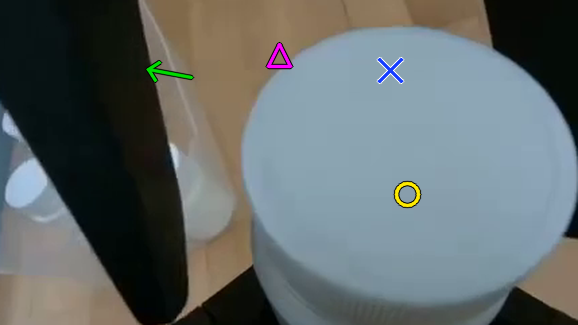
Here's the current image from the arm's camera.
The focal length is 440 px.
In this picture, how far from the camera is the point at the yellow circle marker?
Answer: around 4.5 centimeters
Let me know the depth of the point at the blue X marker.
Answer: around 5.3 centimeters
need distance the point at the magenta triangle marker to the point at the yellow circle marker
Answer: around 34.4 centimeters
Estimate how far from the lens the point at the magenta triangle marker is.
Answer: around 37.6 centimeters
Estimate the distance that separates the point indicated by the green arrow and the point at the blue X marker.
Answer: around 4.1 centimeters
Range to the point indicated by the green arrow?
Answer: around 7.4 centimeters
